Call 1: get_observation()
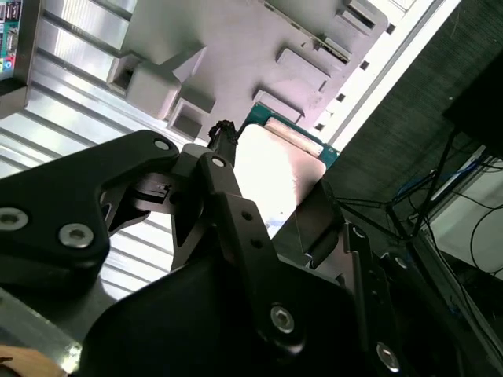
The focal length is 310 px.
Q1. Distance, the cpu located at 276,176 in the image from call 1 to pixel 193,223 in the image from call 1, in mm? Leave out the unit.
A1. 54

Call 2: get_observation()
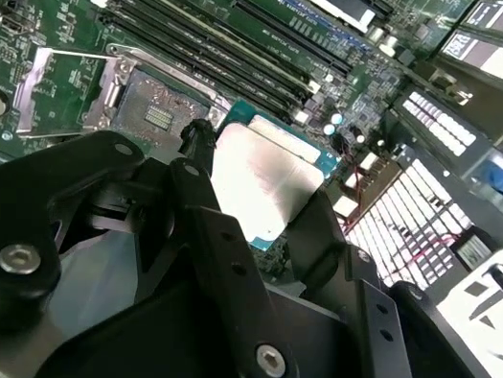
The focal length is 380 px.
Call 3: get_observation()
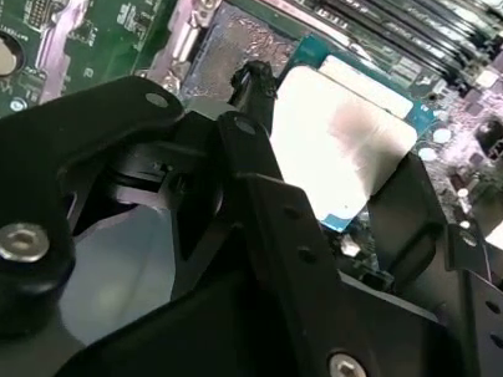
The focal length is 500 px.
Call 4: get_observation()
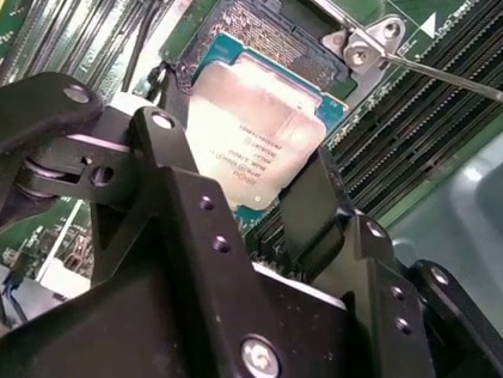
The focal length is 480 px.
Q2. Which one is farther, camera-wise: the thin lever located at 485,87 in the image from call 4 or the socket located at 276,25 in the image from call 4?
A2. socket

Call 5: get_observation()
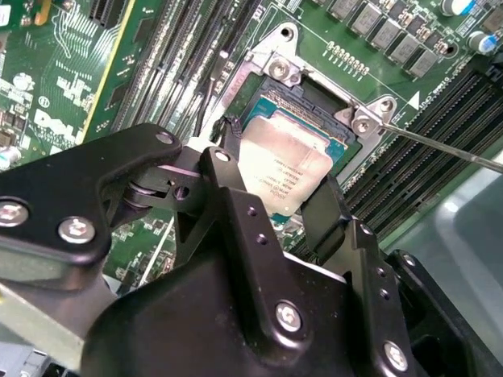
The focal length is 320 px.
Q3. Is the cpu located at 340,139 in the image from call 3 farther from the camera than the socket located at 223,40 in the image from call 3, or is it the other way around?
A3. socket

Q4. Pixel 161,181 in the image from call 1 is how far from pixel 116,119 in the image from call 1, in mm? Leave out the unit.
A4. 305

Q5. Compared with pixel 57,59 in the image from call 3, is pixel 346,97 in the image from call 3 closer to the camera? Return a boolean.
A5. true

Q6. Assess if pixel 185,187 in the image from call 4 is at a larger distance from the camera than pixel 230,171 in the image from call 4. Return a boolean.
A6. false

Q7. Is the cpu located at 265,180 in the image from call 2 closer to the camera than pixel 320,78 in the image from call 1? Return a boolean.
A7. true

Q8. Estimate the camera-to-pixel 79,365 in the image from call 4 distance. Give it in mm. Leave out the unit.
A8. 55

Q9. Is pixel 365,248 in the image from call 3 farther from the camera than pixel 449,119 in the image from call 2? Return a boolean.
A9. true

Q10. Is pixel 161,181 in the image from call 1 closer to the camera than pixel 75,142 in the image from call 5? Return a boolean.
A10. true

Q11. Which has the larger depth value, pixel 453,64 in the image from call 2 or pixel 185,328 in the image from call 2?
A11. pixel 453,64 in the image from call 2

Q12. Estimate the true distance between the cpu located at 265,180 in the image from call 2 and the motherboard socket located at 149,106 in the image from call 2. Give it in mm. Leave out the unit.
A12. 165

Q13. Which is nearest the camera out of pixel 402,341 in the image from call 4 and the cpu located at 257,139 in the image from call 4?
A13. pixel 402,341 in the image from call 4

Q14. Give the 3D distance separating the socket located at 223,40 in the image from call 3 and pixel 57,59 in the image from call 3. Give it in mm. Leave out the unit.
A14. 75

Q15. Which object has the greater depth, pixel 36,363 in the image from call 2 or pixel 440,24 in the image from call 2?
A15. pixel 440,24 in the image from call 2

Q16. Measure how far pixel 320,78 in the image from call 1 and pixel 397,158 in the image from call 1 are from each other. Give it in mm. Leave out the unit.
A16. 1123

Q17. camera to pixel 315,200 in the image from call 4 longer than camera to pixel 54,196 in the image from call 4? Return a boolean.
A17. true

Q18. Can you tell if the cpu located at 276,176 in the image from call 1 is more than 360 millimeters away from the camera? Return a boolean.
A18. false

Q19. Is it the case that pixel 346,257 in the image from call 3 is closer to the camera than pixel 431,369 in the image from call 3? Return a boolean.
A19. false

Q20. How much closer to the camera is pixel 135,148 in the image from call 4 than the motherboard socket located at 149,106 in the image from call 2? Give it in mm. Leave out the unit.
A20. 175

